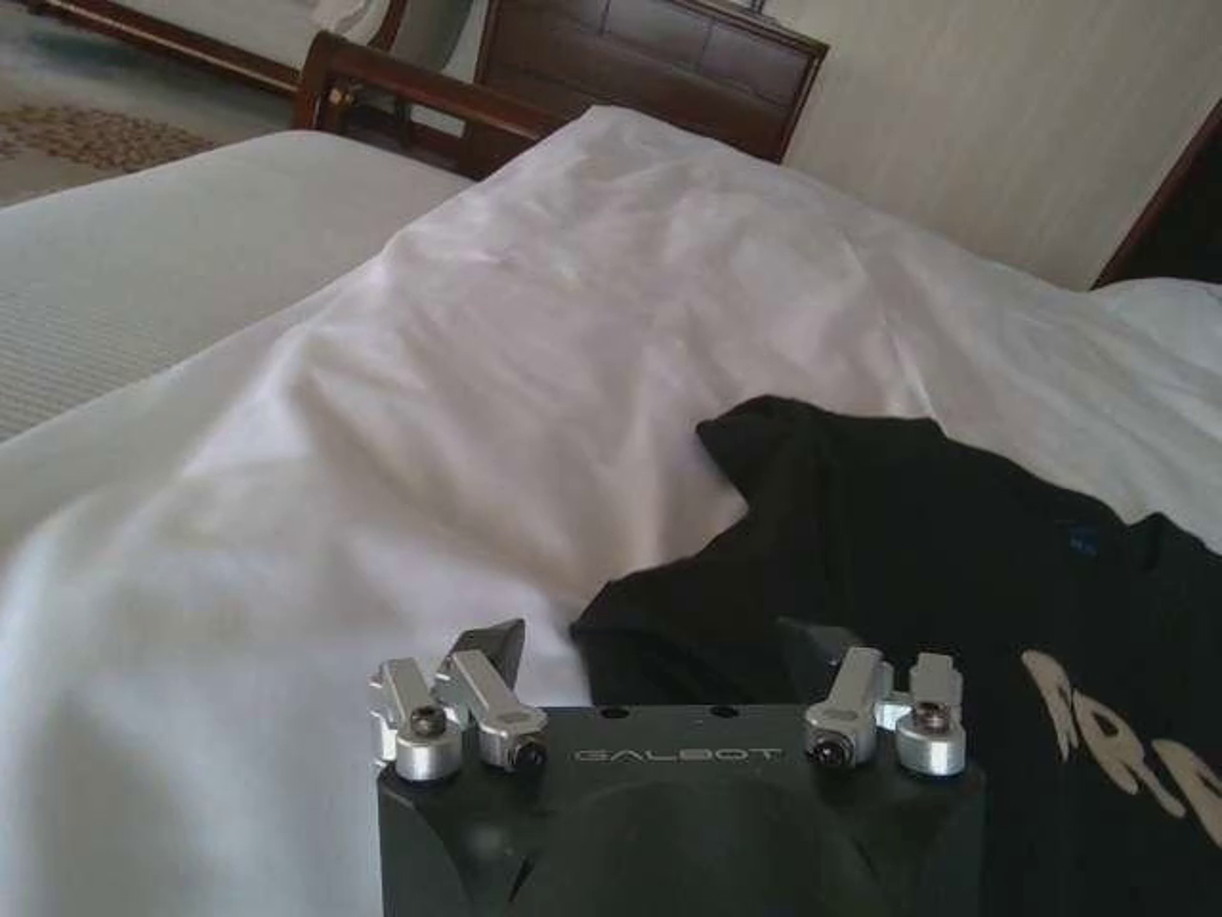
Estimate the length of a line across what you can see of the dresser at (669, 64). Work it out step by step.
Actual size: about 115.3 cm
Edges: (484, 28), (808, 92)
Size in the image = sqrt((808 - 484)^2 + (92 - 28)^2) = 330 px
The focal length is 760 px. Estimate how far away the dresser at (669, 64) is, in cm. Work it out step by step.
Distance = focal length * actual size / size in the image = 760 * 115.3 / 330 = 265.5 cm
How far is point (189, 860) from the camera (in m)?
0.16
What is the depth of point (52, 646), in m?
0.18
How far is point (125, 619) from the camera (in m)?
0.19
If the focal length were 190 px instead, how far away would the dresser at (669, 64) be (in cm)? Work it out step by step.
Distance = focal length * actual size / size in the image = 190 * 115.3 / 330 = 66.4 cm
